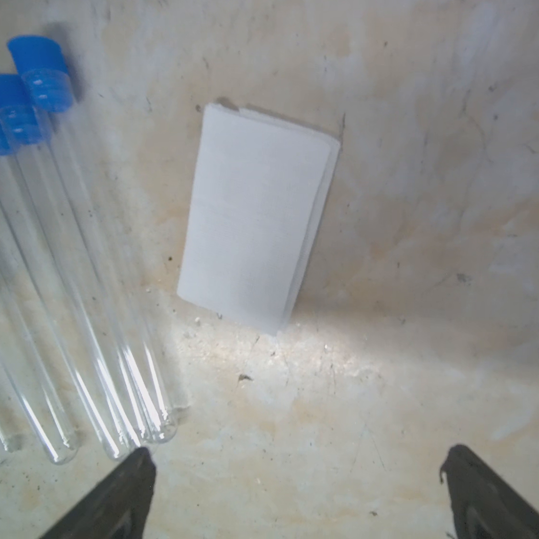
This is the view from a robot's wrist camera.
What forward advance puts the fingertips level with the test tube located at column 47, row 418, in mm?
around 56 mm
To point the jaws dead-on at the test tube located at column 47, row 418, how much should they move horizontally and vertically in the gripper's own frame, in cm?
13.6 cm to the left and 5.4 cm down
